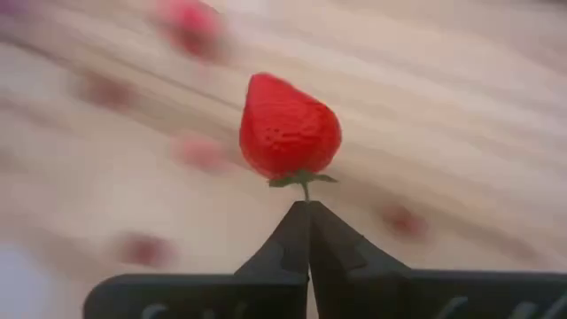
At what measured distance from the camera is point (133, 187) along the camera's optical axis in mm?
247

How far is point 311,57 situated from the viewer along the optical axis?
0.931 feet

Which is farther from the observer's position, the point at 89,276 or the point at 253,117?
the point at 89,276

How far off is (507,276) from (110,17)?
426 millimetres

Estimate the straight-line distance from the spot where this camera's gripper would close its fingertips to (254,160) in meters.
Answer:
0.028

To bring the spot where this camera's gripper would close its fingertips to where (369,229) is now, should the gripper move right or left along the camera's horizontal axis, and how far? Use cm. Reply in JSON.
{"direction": "right", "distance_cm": 5.6}

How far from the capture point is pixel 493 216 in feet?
0.680

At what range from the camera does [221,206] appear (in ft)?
0.761

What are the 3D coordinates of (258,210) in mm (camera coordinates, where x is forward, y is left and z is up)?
(228, 18, -39)

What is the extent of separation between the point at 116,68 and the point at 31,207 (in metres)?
0.157

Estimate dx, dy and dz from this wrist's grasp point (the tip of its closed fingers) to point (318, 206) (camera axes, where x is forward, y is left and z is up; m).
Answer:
(-0.010, -0.003, 0.003)

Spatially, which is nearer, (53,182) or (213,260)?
(213,260)

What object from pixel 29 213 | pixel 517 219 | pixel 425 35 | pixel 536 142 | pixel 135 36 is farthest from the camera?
pixel 135 36

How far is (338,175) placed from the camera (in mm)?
232

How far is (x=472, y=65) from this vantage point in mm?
261

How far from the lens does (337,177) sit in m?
0.232

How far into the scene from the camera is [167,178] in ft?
0.809

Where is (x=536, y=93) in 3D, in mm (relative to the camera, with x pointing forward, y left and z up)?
(243, -219, 58)

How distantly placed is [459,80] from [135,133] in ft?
0.992

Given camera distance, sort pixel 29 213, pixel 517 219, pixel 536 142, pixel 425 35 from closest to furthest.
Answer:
pixel 517 219
pixel 536 142
pixel 29 213
pixel 425 35

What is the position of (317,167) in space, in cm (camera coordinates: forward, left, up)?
(11.4, -1.5, -0.2)

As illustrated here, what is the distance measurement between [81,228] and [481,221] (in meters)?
0.314

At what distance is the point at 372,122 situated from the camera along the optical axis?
0.814 feet

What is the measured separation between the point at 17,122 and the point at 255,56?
252mm

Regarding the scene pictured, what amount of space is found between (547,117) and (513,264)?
0.129 meters

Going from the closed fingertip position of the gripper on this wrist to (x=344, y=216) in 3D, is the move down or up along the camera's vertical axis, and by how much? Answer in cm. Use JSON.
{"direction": "down", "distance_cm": 2.4}

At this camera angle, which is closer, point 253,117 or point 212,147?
point 253,117
